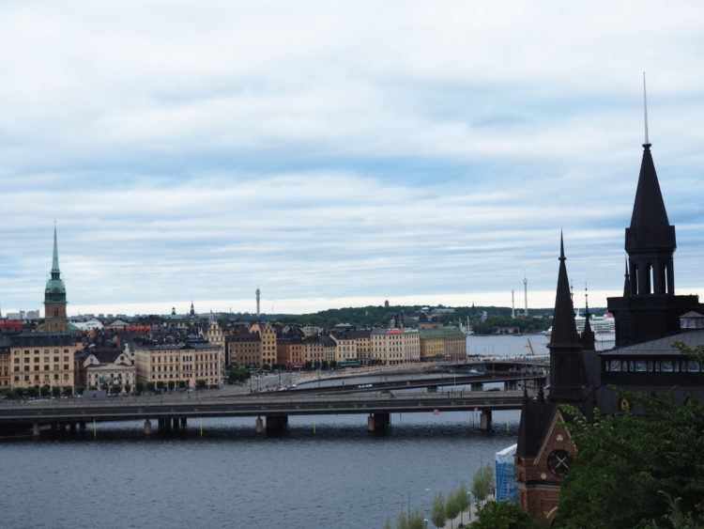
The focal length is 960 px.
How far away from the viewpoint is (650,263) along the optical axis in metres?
66.2

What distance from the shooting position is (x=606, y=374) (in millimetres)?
59188

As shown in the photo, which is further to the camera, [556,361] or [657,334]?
[657,334]

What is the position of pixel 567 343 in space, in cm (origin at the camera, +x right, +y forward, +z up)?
(1201, 5350, -440)

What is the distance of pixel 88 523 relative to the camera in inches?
2687

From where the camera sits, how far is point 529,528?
129 ft

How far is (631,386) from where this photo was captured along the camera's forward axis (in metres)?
58.4

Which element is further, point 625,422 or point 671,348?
point 671,348

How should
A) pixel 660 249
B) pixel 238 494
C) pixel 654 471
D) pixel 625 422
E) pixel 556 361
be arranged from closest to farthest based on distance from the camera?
pixel 654 471 < pixel 625 422 < pixel 556 361 < pixel 660 249 < pixel 238 494

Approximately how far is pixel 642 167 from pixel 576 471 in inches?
1214

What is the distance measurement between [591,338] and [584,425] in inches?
2081

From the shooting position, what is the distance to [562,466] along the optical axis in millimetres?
51844

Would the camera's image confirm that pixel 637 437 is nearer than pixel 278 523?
Yes

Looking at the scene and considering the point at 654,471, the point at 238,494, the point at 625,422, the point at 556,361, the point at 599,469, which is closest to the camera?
the point at 654,471

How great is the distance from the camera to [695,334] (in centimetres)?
5891

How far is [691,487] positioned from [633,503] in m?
1.92

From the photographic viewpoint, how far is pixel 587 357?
2509 inches

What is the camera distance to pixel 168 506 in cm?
7338

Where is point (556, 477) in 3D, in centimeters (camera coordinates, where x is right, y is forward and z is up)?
(1101, 5175, -1149)

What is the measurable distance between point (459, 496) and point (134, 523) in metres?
23.8

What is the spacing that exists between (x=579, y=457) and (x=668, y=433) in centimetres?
2325

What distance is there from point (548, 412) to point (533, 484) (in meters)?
3.94

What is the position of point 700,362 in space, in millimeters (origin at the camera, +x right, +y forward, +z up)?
(7613, 20953, -2131)
